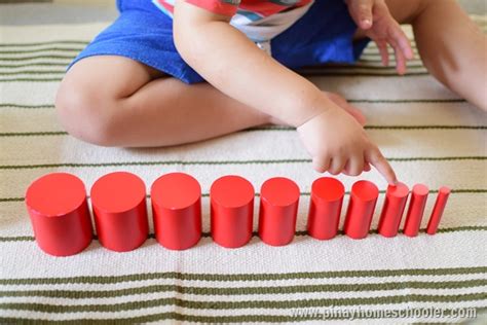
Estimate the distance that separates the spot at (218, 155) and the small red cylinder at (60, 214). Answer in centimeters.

20.9 cm

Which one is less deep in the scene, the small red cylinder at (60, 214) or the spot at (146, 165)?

the small red cylinder at (60, 214)

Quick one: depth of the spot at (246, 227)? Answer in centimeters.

82.0 cm

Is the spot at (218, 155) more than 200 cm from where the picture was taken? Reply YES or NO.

NO

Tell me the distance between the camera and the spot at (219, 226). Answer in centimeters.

81.7 cm

